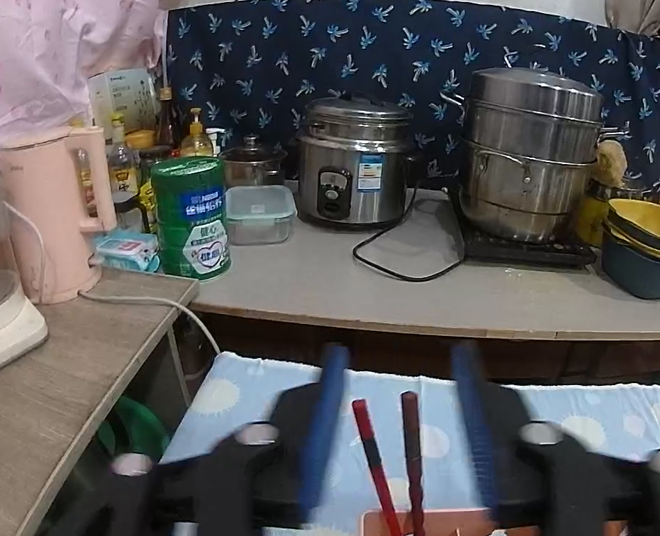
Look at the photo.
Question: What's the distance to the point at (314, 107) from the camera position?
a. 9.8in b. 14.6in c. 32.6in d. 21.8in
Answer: c. 32.6in

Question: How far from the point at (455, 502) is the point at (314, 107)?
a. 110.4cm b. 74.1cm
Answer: b. 74.1cm

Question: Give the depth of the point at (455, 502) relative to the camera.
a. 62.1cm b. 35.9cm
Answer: b. 35.9cm

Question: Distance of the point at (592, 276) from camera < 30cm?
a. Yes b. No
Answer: b. No

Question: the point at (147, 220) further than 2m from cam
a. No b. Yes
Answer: a. No

